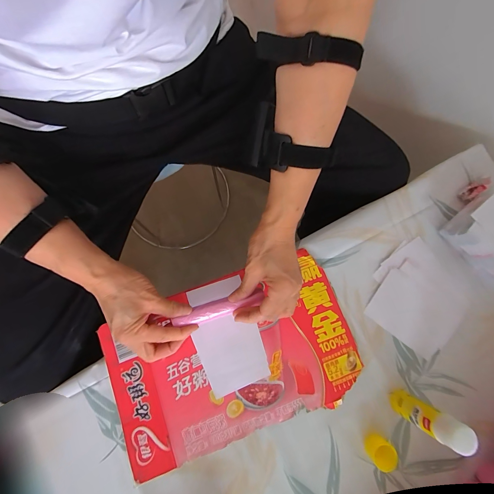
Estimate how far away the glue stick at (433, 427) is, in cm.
31.8
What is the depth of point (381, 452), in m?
0.330
